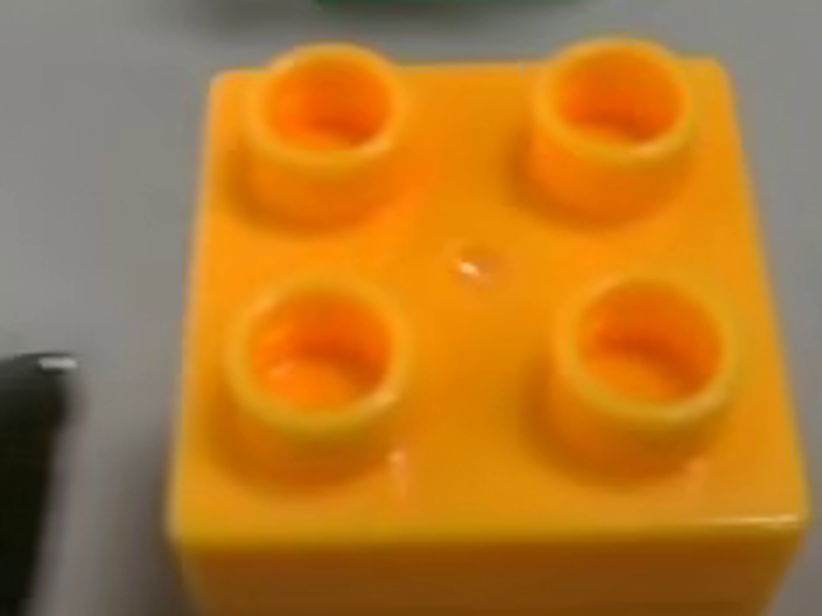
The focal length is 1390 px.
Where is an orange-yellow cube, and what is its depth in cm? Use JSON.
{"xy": [484, 397], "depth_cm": 7.8}
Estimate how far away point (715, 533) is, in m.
0.074
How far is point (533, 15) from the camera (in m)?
0.136
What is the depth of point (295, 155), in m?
0.083
